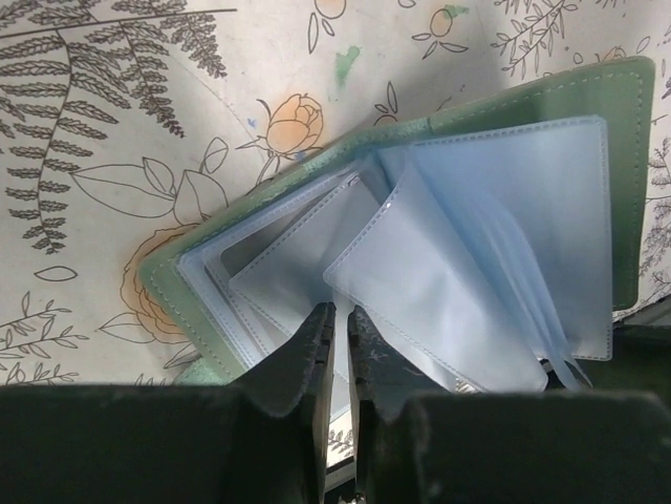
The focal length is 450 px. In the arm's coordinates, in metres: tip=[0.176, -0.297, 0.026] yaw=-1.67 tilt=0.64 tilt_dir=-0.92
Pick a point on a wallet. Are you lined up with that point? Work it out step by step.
Wallet: pixel (302, 246)
Going straight down, the gripper lands at: (318, 291)
Gap right in the picture ≈ -0.008 m
Gap up in the picture ≈ 0.023 m
Picture right, in the arm's axes = (cos(yaw), sin(yaw)) = (cos(-1.67), sin(-1.67)) = (-0.099, -0.995)
Picture up, in the arm's axes = (-sin(yaw), cos(yaw)) = (0.995, -0.099)
Move = gap right × picture right + gap up × picture up = -0.008 × (-0.099, -0.995) + 0.023 × (0.995, -0.099) = (0.024, 0.006) m
New position = tip + move = (0.176, -0.297) + (0.024, 0.006) = (0.200, -0.291) m
Distance to move = √(0.024² + 0.006²) = 0.025 m
Lined up (within 0.02 m)? 0.025 ≥ 0.02, so no
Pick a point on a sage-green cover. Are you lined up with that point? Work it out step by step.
Sage-green cover: pixel (604, 89)
Going straight down, the gripper lands at: (318, 291)
Gap right in the picture ≈ 0.067 m
Gap up in the picture ≈ 0.070 m
Picture right, in the arm's axes = (cos(yaw), sin(yaw)) = (cos(-1.67), sin(-1.67)) = (-0.099, -0.995)
Picture up, in the arm's axes = (-sin(yaw), cos(yaw)) = (0.995, -0.099)
Move = gap right × picture right + gap up × picture up = 0.067 × (-0.099, -0.995) + 0.070 × (0.995, -0.099) = (0.063, -0.074) m
New position = tip + move = (0.176, -0.297) + (0.063, -0.074) = (0.239, -0.371) m
Distance to move = √(0.063² + (-0.074)²) = 0.097 m
Lined up (within 0.02 m)? 0.097 ≥ 0.02, so no
